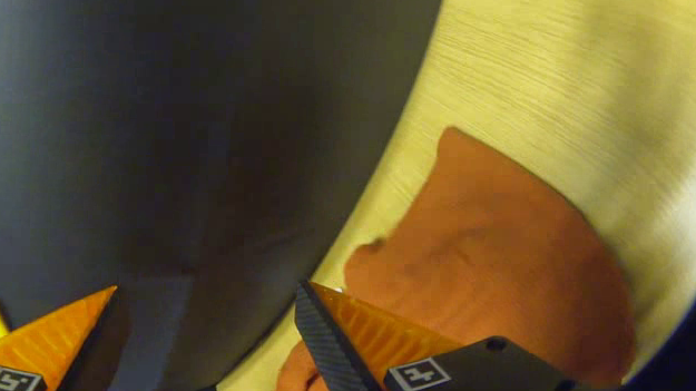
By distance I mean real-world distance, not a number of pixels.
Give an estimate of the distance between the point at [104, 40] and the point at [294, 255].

30.1 cm

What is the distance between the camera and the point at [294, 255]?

37.8 cm

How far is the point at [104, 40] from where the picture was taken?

13.6 cm

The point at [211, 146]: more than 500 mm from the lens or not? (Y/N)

N

